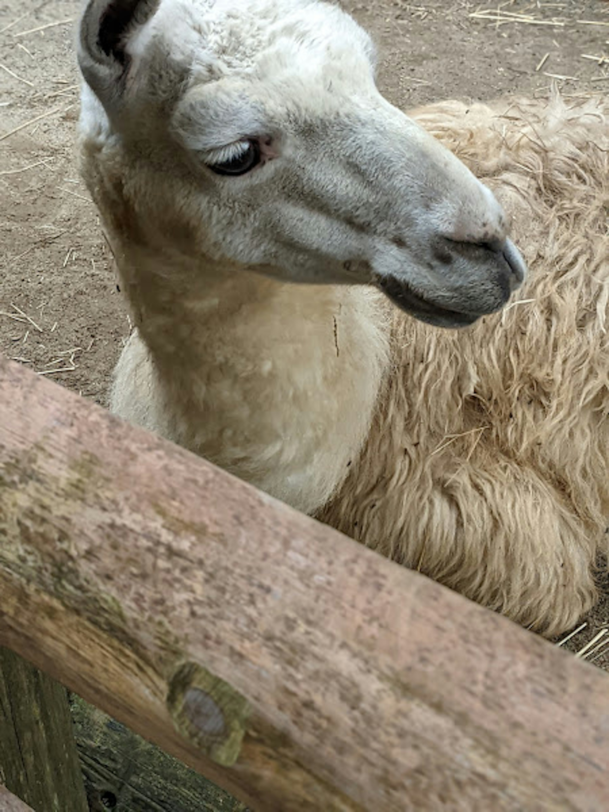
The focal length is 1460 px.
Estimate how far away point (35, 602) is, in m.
0.726
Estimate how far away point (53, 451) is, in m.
0.736
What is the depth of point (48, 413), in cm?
75.0
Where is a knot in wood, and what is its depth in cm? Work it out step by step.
Pixel: (208, 712)
Edge pixels: (179, 667), (236, 759)
Apparent size = sqrt((236 - 179)^2 + (759 - 667)^2) = 108 px
Actual size ≈ 5.0 cm
Distance from the camera = focal length * actual size / apparent size = 1460 * 5.0 / 108 = 67.6 cm
